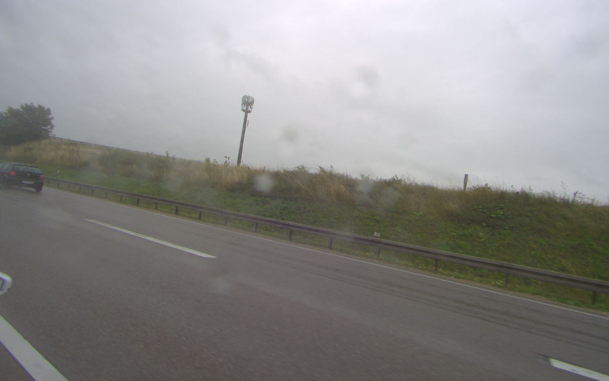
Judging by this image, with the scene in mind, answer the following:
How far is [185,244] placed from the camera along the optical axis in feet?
26.7

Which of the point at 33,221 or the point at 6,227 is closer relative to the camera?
the point at 6,227

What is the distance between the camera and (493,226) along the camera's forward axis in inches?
531

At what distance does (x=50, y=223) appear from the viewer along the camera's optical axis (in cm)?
848

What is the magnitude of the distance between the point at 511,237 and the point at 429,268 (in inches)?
187

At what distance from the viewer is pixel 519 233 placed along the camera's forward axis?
12.8 m

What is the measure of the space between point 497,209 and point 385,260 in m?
6.58

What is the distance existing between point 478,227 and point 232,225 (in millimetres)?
11482

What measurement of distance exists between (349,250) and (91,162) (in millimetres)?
33822

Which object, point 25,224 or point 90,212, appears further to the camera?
point 90,212

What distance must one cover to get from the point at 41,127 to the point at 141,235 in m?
64.4

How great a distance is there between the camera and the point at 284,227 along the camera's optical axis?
1346cm

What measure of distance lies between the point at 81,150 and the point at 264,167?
32.6 meters

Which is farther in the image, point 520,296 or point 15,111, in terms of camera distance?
point 15,111

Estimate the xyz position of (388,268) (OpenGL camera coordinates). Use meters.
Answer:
(2.33, -1.88, -8.85)

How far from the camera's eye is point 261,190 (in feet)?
67.2

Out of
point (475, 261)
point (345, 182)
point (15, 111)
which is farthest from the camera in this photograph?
point (15, 111)

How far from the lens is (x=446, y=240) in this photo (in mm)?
13112

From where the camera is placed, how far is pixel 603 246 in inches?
449

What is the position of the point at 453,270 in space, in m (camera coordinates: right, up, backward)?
(5.45, -2.55, -11.60)

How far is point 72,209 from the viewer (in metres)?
12.2

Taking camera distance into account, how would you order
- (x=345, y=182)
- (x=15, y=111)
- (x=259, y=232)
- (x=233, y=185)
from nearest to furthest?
(x=259, y=232)
(x=345, y=182)
(x=233, y=185)
(x=15, y=111)

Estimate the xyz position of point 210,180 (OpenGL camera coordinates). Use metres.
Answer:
(-7.16, 1.30, -23.47)
